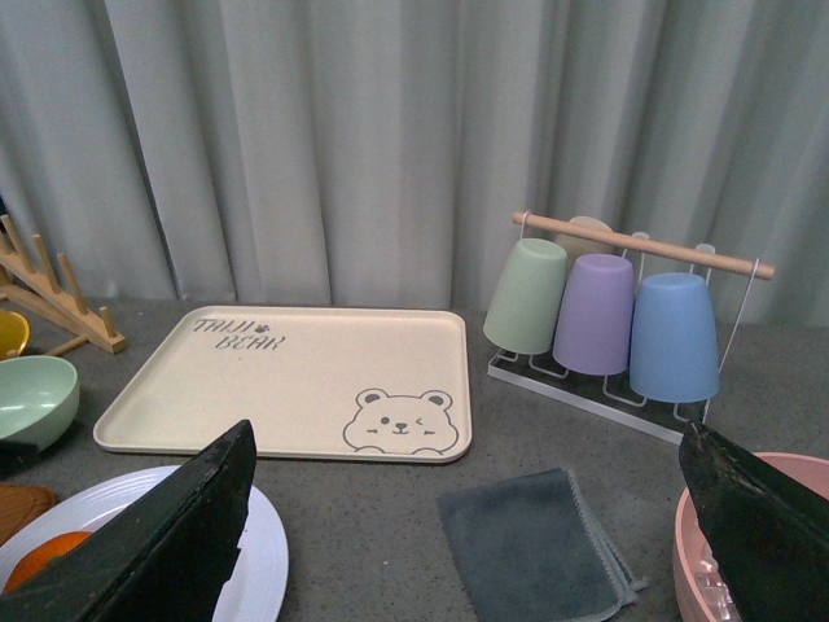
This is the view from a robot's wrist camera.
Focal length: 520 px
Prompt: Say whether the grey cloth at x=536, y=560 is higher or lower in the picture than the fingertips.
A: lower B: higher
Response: A

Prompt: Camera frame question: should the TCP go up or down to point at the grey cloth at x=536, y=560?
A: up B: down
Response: B

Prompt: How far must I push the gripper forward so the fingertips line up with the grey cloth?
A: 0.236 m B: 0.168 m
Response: B

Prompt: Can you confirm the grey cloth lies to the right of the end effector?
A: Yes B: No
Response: A

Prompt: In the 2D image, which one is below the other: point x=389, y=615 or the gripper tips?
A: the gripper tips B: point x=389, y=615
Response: B

